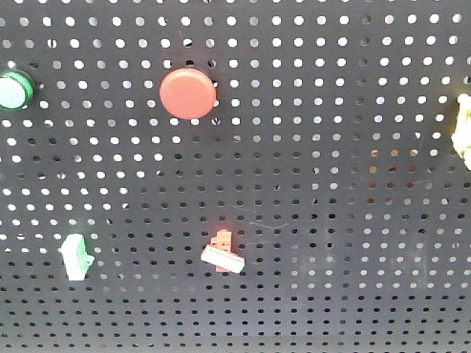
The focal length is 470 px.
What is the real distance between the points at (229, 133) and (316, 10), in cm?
11.5
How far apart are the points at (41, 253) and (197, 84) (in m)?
0.232
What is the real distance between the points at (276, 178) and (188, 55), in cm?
12.5
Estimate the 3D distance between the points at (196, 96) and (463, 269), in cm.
29.4
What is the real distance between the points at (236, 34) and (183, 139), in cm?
9.5
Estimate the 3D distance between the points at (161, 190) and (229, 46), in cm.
13.7
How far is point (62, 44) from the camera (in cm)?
33.6
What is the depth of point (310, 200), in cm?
39.9
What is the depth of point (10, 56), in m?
0.337
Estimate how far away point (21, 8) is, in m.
0.322
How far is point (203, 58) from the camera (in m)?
0.340
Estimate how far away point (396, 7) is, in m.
0.327
